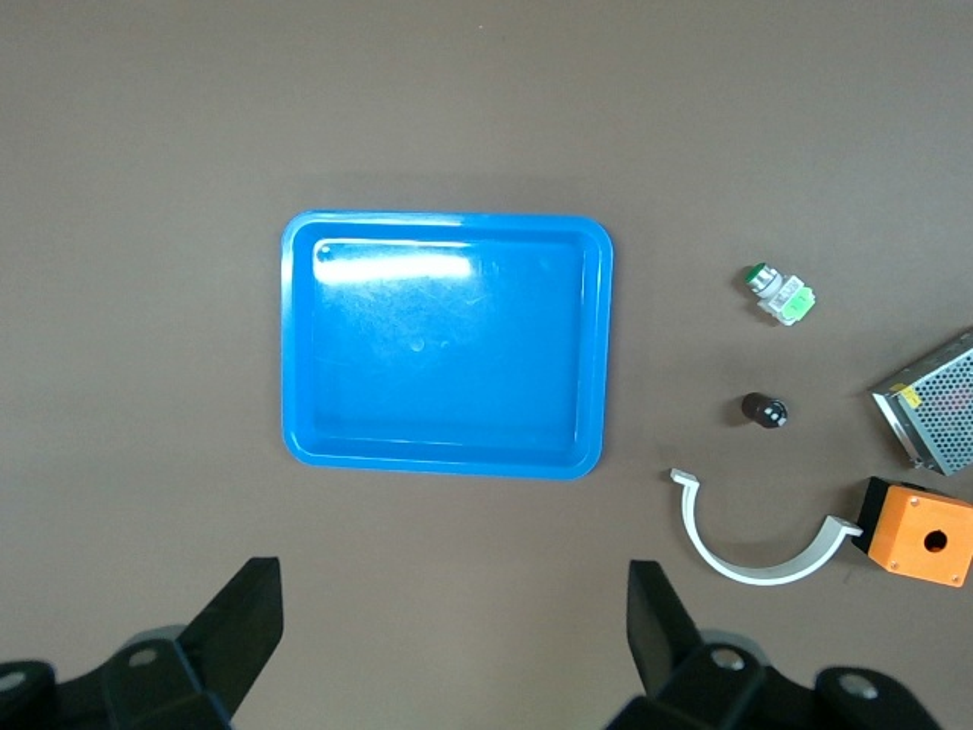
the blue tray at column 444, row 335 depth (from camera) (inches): 24.4
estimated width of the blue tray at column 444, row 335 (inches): 13.0
